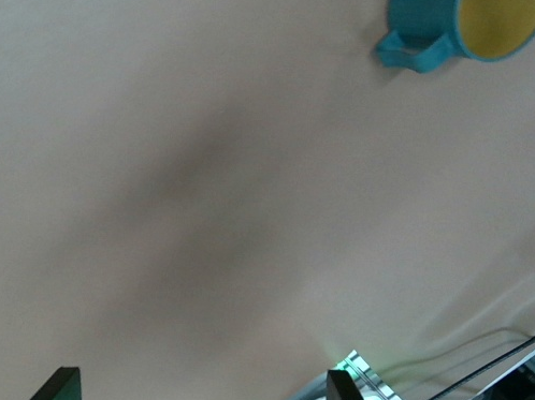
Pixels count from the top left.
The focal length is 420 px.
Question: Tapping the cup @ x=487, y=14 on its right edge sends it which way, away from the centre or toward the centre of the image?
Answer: toward the centre

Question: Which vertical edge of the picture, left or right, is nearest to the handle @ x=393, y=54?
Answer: right

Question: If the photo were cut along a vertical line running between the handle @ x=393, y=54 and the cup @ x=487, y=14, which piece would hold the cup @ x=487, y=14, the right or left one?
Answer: right

